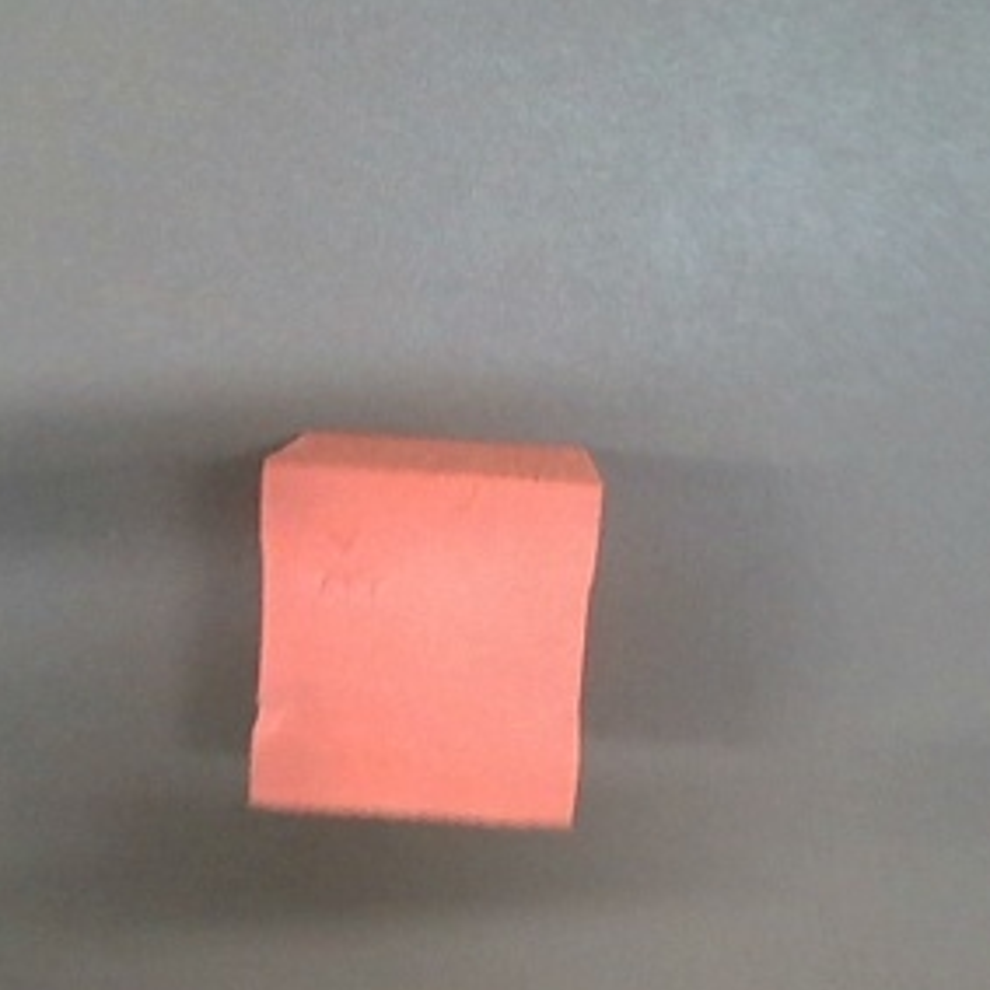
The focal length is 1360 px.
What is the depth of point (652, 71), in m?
0.267
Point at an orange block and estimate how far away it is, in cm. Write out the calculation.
Position in the image: (425, 631)
Opposite edges: (259, 621), (584, 639)
Apparent span = √((584 − 259)² + (639 − 621)²) = 325 px
Actual span ≈ 5.8 cm
Depth = focal length × actual span / apparent span = 1360 × 5.8 / 325 = 24.3 cm
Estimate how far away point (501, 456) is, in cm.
26.3
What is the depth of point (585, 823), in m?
0.303
